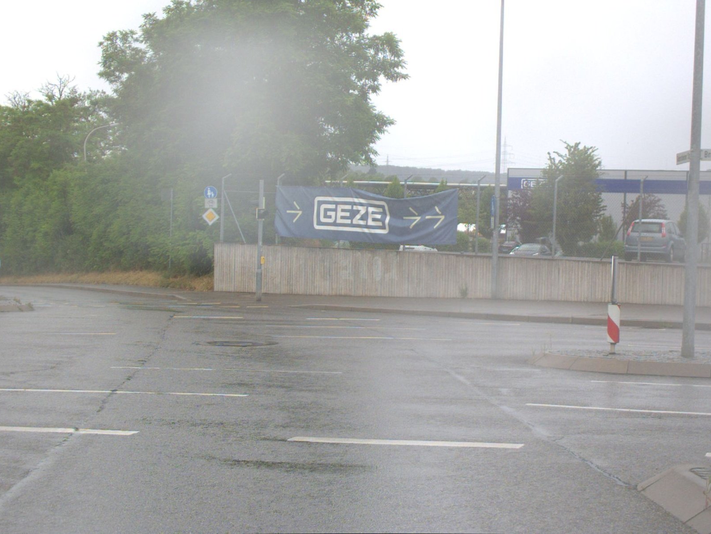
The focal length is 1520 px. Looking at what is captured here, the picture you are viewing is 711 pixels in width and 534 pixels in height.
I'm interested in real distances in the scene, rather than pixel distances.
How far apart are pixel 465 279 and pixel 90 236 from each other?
124 feet

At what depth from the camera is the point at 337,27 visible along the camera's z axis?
4877 cm

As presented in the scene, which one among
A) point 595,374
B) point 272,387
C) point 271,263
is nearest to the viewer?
point 272,387

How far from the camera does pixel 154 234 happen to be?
63215 millimetres

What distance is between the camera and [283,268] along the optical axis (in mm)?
45385

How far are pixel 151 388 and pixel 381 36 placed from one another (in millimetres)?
36373

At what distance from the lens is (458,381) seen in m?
17.0

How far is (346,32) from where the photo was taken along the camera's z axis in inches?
1925

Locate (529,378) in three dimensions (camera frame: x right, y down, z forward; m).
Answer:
(2.04, 1.29, 17.87)

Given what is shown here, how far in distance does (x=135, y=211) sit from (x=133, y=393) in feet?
169

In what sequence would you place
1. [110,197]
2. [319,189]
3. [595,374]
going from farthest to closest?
[110,197] → [319,189] → [595,374]

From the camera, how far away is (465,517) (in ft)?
27.9

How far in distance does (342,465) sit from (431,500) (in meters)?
1.53

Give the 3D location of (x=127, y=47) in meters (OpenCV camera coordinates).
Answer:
(-8.79, -8.41, 58.85)

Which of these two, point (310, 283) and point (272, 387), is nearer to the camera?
point (272, 387)

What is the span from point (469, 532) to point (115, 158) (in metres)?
66.5

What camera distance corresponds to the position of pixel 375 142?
49.7 m

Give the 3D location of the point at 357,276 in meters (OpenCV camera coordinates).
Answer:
(0.07, 0.25, 43.41)

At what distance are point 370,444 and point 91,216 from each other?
2586 inches

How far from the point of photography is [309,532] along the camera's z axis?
26.5ft

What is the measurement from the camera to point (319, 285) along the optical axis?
146ft

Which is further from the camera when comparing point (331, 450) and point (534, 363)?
point (534, 363)
